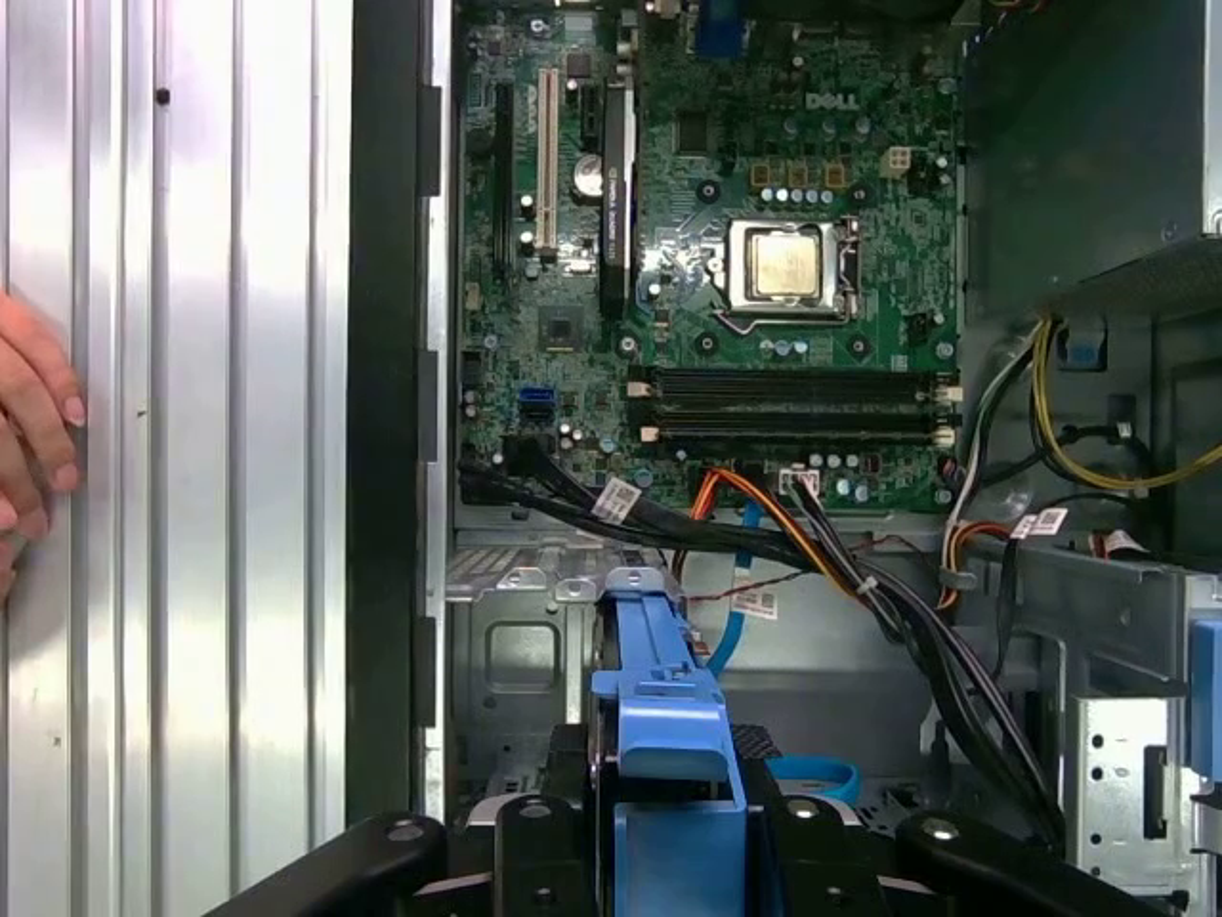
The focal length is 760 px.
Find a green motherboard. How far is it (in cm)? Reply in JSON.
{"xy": [711, 237], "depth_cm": 37.1}
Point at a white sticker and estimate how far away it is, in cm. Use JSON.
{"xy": [617, 497], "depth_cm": 29.8}
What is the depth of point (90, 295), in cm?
38.3
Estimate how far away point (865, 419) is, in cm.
36.9
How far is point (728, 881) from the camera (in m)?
0.12
